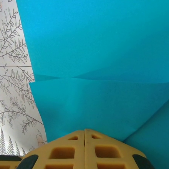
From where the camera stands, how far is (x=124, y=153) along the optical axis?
0.214 feet

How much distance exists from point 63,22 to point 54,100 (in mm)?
50

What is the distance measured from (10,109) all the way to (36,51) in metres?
0.080

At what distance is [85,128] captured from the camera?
0.092 meters

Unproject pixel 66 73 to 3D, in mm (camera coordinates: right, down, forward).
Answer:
(-11, -6, 90)

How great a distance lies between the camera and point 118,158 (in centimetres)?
6.1

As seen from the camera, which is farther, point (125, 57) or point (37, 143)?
point (37, 143)

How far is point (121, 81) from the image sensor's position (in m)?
0.069

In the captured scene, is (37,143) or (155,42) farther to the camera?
(37,143)

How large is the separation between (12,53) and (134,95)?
10.3 cm

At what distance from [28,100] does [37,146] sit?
1.75 inches

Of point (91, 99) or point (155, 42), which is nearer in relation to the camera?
point (155, 42)

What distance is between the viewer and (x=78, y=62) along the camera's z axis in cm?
8.3

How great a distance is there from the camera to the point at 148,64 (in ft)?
0.201

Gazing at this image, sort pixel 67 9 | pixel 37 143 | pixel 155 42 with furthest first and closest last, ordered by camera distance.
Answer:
pixel 37 143, pixel 67 9, pixel 155 42

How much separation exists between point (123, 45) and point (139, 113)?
0.031 meters

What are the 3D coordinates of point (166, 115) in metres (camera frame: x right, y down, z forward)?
(0.034, 0.013, 0.062)

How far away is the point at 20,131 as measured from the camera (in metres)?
0.151

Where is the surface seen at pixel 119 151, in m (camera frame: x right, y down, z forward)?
(0.016, 0.030, 0.067)

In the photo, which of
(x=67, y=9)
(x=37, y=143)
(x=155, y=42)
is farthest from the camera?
(x=37, y=143)

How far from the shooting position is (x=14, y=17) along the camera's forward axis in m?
0.109

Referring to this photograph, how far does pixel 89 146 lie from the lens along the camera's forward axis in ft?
0.231

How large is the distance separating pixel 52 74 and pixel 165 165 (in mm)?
78
